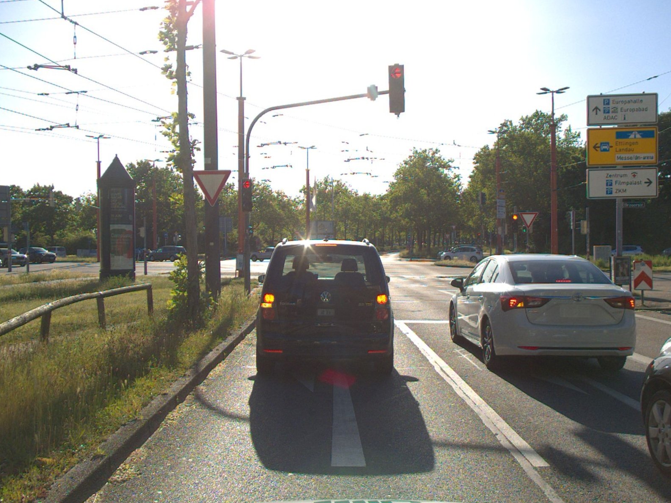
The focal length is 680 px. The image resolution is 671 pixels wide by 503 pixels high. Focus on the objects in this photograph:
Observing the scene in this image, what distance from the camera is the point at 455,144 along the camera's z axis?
34651mm

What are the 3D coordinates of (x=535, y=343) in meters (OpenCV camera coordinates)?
(2.39, 1.05, 8.18)

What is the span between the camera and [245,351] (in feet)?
33.9

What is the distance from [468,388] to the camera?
767 cm

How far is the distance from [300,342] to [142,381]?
6.09ft

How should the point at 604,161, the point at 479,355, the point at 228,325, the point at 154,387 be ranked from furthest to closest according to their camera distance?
the point at 604,161, the point at 228,325, the point at 479,355, the point at 154,387

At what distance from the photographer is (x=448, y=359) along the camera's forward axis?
956 centimetres

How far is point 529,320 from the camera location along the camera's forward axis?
823 centimetres

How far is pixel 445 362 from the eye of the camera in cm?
931

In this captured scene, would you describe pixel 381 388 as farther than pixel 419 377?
No

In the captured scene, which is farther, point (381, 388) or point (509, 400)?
point (381, 388)

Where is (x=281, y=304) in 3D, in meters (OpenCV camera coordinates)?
(-0.63, 0.60, 8.04)

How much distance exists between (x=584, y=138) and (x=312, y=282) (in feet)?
52.1

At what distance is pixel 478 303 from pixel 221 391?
409 cm

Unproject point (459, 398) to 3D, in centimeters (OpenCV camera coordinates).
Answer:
(128, 145, 709)

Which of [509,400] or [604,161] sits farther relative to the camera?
[604,161]

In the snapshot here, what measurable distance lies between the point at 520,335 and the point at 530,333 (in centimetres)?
13

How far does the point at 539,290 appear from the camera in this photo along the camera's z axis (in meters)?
8.21

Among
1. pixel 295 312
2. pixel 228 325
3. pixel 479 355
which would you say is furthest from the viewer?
pixel 228 325

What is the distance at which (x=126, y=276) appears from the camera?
29.9m

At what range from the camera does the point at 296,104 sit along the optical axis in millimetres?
17705

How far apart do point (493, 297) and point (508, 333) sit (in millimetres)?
705

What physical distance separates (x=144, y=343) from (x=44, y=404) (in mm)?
3542
